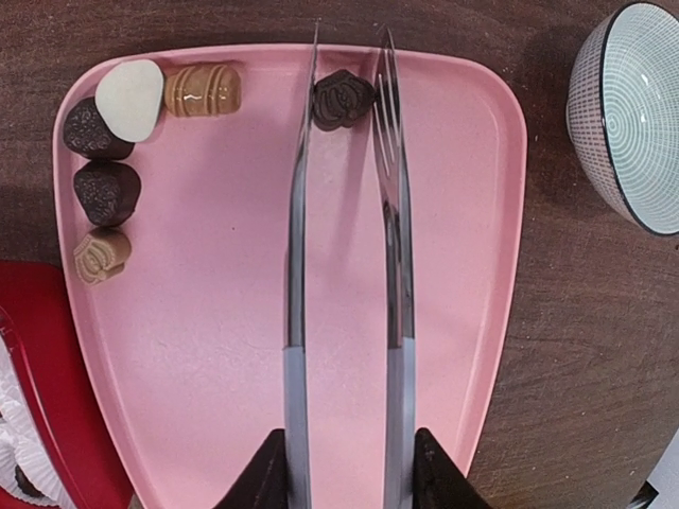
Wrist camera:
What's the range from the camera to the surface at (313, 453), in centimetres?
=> ~19.1 centimetres
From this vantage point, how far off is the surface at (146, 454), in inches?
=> ~7.0 inches
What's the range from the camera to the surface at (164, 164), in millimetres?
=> ~143 millimetres
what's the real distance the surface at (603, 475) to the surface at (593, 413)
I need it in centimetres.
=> ~13.0 centimetres
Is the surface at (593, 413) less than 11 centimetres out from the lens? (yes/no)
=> No
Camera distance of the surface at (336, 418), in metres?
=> ~0.186 metres
